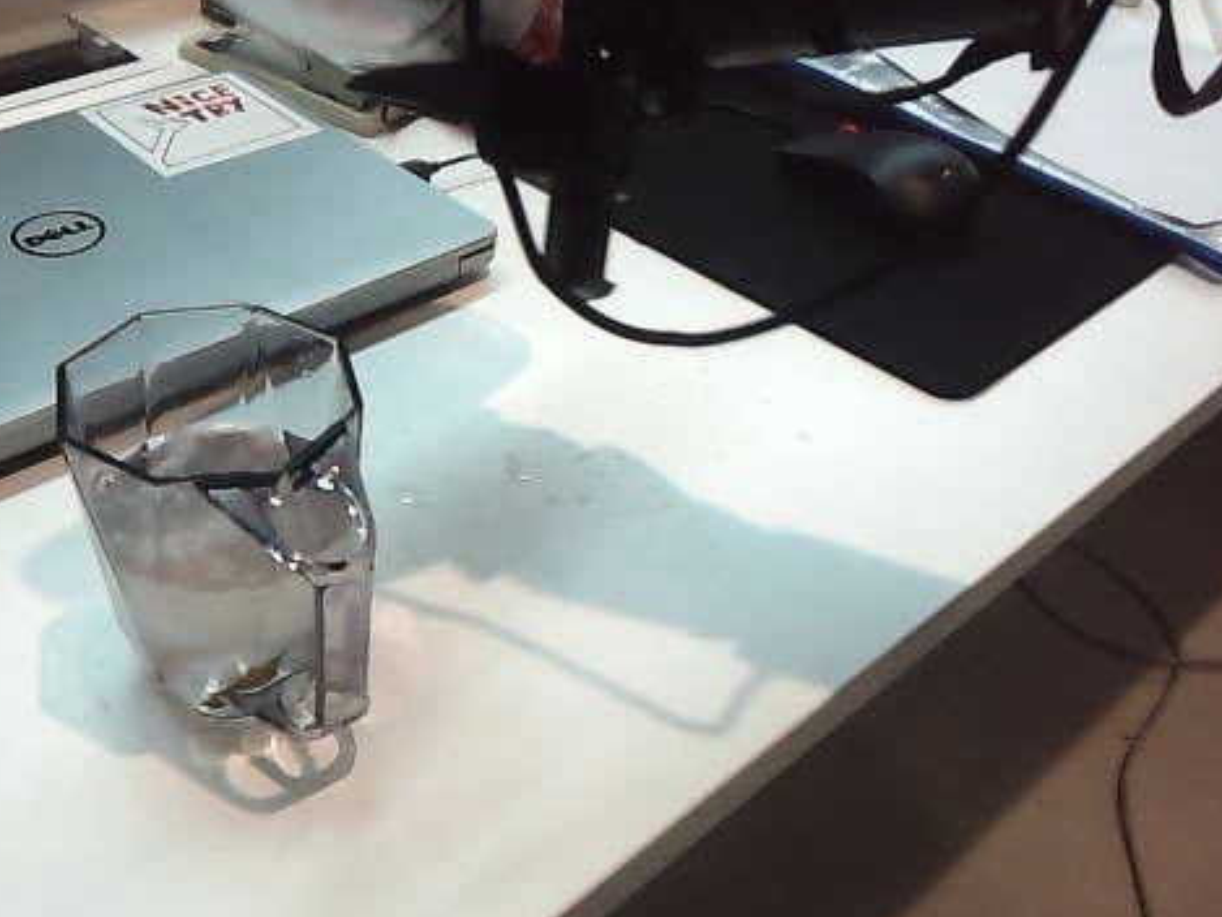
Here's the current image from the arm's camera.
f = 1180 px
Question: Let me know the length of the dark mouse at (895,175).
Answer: 3.9 inches

